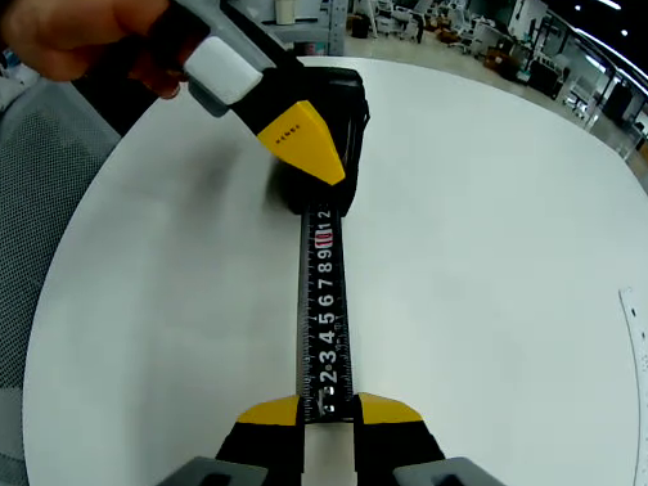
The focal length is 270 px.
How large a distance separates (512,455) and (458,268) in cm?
13.3

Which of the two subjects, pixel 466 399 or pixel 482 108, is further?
pixel 482 108

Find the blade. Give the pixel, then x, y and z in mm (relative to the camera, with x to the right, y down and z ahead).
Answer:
[325, 323], at (1, 38, 126)

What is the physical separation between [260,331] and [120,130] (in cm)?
34.8

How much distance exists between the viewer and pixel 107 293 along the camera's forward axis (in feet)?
0.485

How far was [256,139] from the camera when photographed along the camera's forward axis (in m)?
0.239

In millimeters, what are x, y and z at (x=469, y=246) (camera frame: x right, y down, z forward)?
(106, 1, 179)

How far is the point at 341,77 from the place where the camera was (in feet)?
0.460

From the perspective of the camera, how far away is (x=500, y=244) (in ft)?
0.594

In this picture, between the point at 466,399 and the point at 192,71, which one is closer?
the point at 192,71

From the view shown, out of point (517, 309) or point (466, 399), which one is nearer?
point (466, 399)

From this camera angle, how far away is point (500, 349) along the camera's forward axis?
0.135m

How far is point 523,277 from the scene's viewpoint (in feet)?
0.543

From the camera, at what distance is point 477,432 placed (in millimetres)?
107

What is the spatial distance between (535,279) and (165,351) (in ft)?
0.865

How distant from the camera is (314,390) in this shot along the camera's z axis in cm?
10.7

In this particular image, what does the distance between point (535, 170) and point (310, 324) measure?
0.318 m

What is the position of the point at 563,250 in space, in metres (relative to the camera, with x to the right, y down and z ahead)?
(0.226, 0.000, 0.183)
